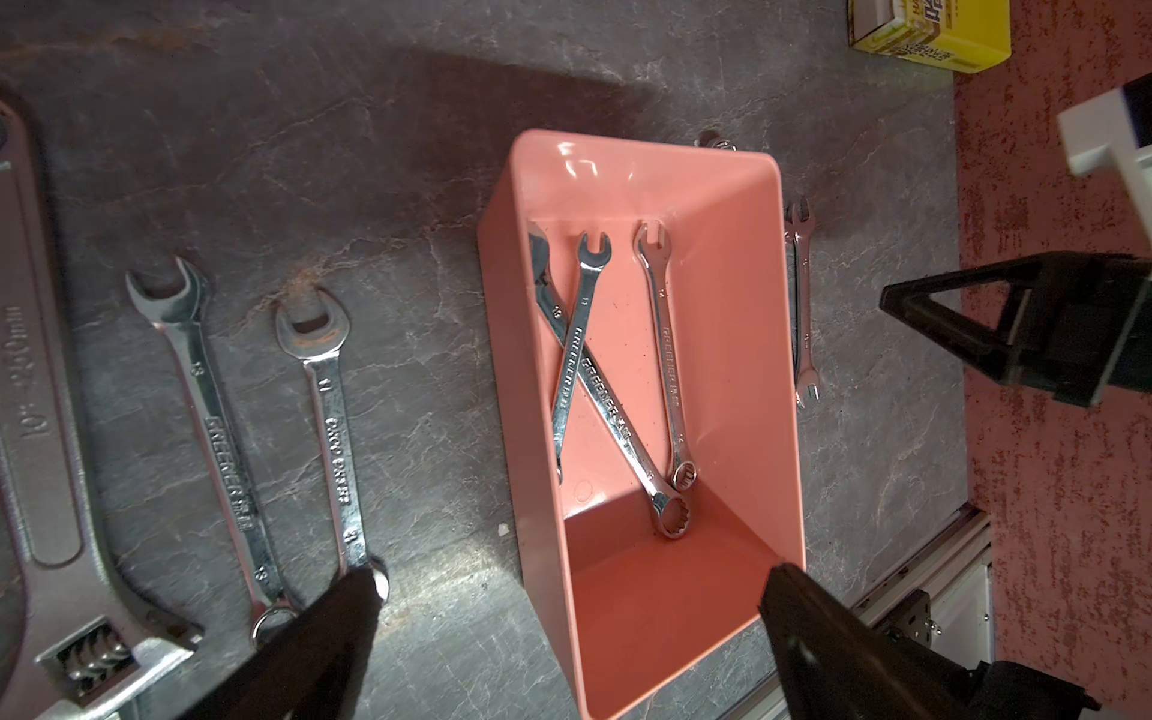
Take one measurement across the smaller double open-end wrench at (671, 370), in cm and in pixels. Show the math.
True size ≈ 16.7 cm
Opposite edges: (653, 242), (689, 486)
Size in pixels = sqrt((689 - 653)^2 + (486 - 242)^2) = 247 px
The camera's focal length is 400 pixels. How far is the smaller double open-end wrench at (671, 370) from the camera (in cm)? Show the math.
Distance from the camera = focal length * true size / size in pixels = 400 * 16.7 / 247 = 27.0 cm
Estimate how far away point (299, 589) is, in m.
0.191
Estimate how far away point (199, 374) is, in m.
0.170
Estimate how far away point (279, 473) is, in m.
0.187
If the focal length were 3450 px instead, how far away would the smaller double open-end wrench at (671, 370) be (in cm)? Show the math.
Distance from the camera = focal length * true size / size in pixels = 3450 * 16.7 / 247 = 233.3 cm
